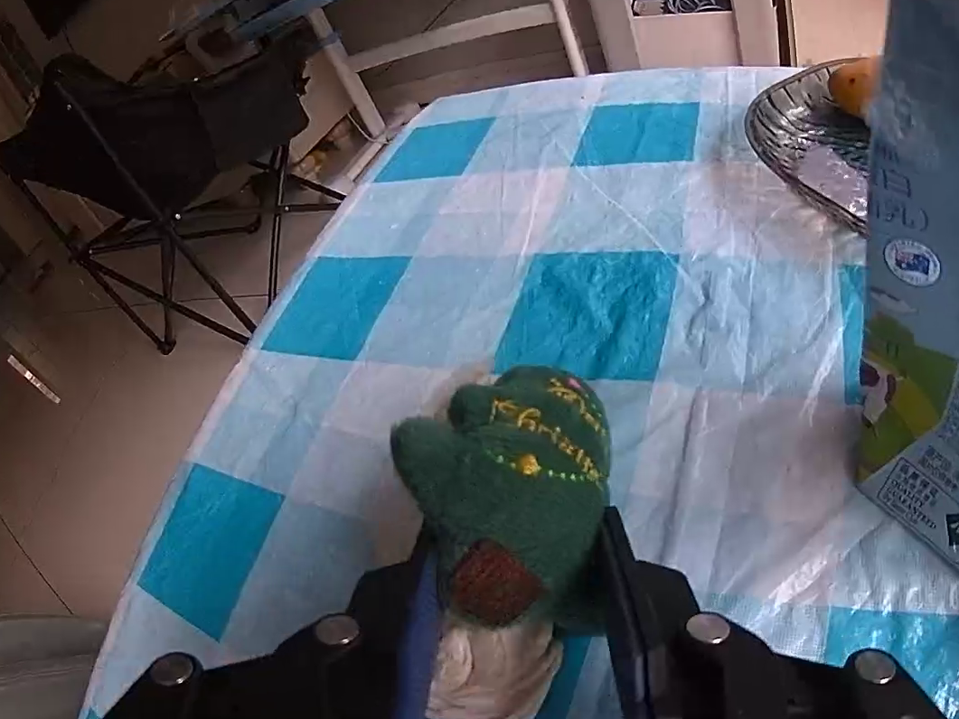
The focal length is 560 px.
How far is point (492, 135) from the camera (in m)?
0.27
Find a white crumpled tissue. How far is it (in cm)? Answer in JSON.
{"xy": [486, 679], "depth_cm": 10.5}
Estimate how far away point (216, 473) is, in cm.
18.5
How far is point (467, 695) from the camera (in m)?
0.10
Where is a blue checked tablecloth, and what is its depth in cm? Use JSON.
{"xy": [597, 317], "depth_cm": 17.5}
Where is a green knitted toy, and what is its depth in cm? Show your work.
Location: (514, 480)
Edge pixels: (410, 491), (606, 501)
Apparent size = sqrt((606 - 410)^2 + (501 - 491)^2) = 196 px
Real size: about 4.0 cm
Depth = focal length * real size / apparent size = 560 * 4.0 / 196 = 11.4 cm
